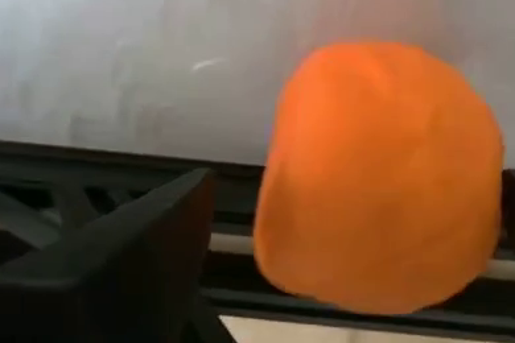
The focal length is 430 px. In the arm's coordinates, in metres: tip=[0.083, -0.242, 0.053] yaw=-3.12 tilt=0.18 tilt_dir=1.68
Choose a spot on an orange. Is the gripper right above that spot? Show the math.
Orange: at (382, 177)
Where the gripper would land: (360, 186)
Offset right in the picture ~ 0.003 m
Offset up in the picture ~ 0.011 m
Picture right, in the arm's axes = (cos(yaw), sin(yaw)) = (cos(-3.12), sin(-3.12)) = (-1.000, -0.022)
Picture up, in the arm's axes = (-sin(yaw), cos(yaw)) = (0.022, -1.000)
Move = offset right * picture right + offset up * picture up = 0.003 * (-1.000, -0.022) + 0.011 * (0.022, -1.000) = (-0.003, -0.011) m
Target = tip + move = (0.083, -0.242) + (-0.003, -0.011) = (0.080, -0.253) m
Distance to move = sqrt((-0.003)**2 + (-0.011)**2) = 0.011 m
Lined up (within 0.02 m)? 0.011 < 0.02, so yes
